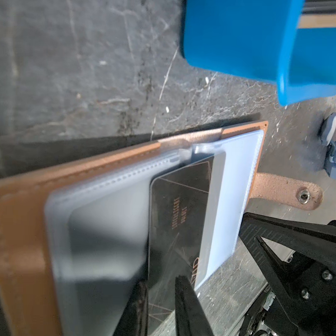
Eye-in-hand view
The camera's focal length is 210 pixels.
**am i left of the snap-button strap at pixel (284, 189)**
Yes

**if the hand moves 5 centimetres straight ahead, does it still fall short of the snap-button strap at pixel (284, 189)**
Yes

